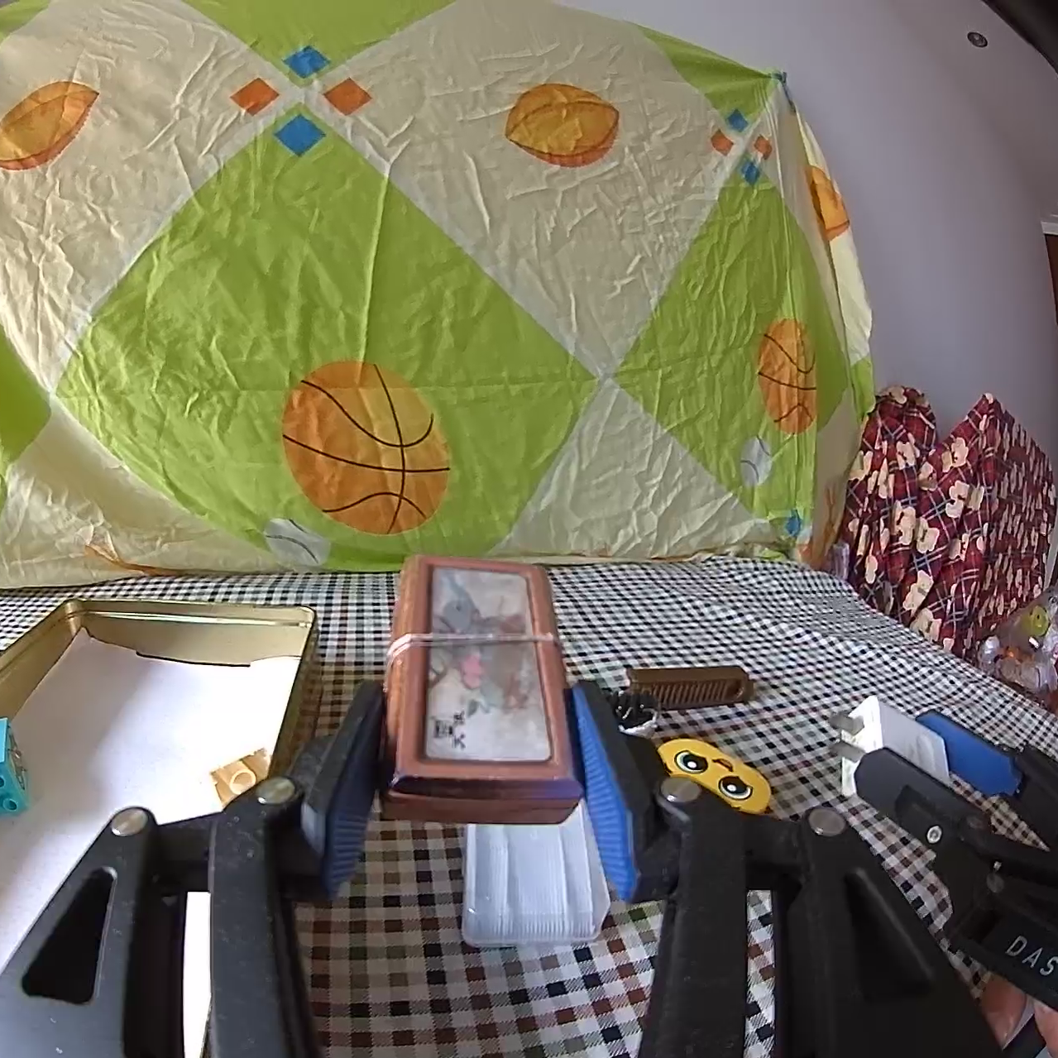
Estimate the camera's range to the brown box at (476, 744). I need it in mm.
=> The depth is 100 mm.
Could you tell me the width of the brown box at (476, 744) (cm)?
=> 4.0 cm
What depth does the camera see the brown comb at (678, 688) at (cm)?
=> I'd say 30.0 cm.
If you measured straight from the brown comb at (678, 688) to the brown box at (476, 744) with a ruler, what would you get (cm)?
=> Straight line: 24.3 cm.
